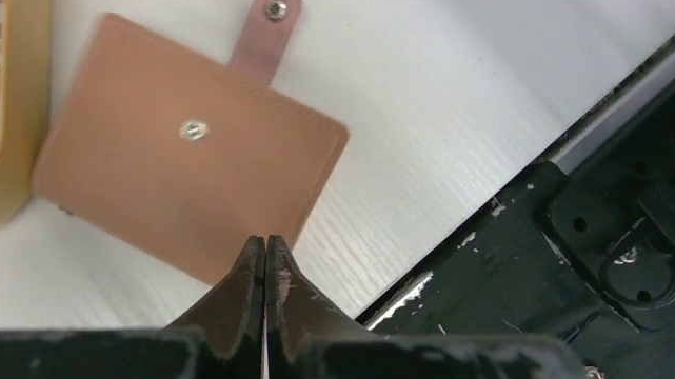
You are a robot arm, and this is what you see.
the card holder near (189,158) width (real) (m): 0.109
